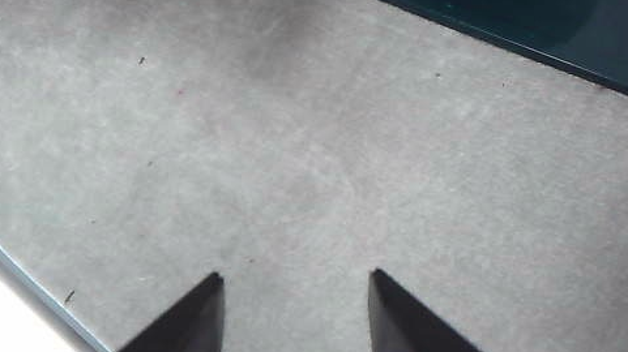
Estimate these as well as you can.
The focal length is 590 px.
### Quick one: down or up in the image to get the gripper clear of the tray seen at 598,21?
Down.

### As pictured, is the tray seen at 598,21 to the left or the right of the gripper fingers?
Right.

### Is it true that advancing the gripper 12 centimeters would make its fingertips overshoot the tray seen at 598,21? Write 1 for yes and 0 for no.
0

